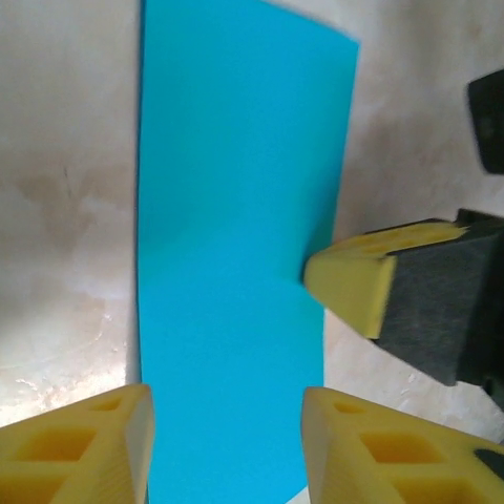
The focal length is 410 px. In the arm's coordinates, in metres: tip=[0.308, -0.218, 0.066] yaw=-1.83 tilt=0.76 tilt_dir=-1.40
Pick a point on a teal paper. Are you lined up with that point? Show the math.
Teal paper: pixel (248, 81)
Where the gripper would land if lowered straight down: (123, 341)
Error right in the picture ≈ 0.048 m
Error up in the picture ≈ 0.086 m
Picture right, in the arm's axes = (cos(yaw), sin(yaw)) = (cos(-1.83), sin(-1.83)) = (-0.256, -0.967)
Picture up, in the arm's axes = (-sin(yaw), cos(yaw)) = (0.967, -0.256)
Move = error right × picture right + error up × picture up = 0.048 × (-0.256, -0.967) + 0.086 × (0.967, -0.256) = (0.071, -0.068) m
Goal = tip + move = (0.308, -0.218) + (0.071, -0.068) = (0.379, -0.286) m
Length of the move = √(0.071² + (-0.068)²) = 0.098 m
Lined up (within 0.02 m)? 0.098 ≥ 0.02, so no
